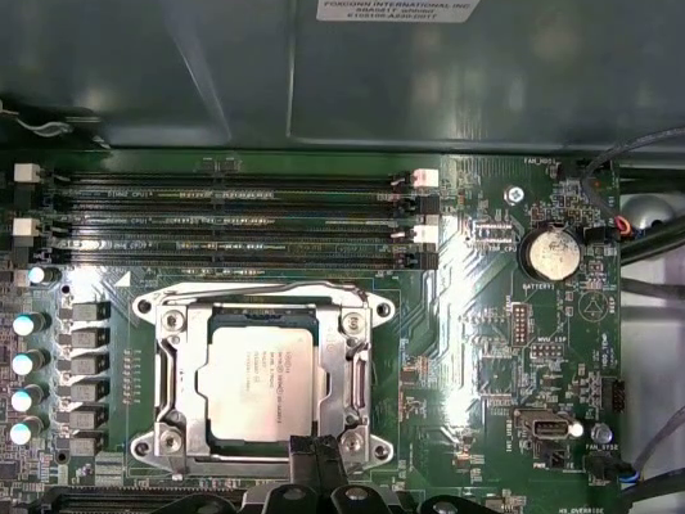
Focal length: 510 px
how wide would u say the coin battery is
(Unit: m)
0.024 m

what depth is the coin battery at
(Unit: m)
0.197 m

How far from the cpu cover at [172, 381] is the coin battery at [551, 252], in m?
0.155 m

